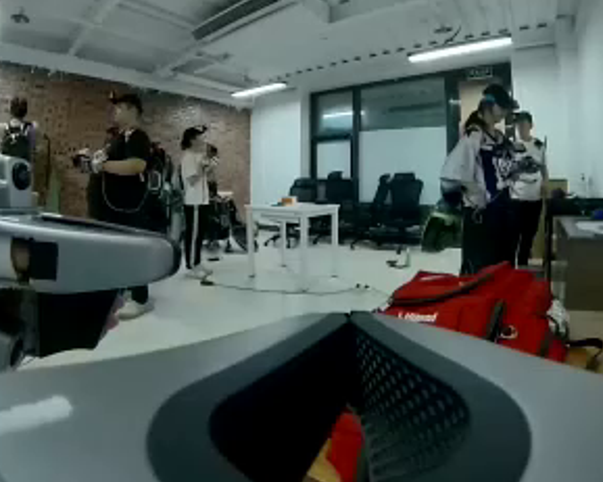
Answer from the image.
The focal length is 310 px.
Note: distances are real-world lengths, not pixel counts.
Q1. Checking: how far is the spot at x=576, y=51 from the spot at x=316, y=263?
A1. I get 3.90 meters.

Q2. Checking: how far is the spot at x=145, y=174 from the spot at x=134, y=145?
A2. I get 0.25 meters.

Q3. Checking: how far is the spot at x=393, y=255 from the spot at x=159, y=119?
A3. I get 4.20 meters.

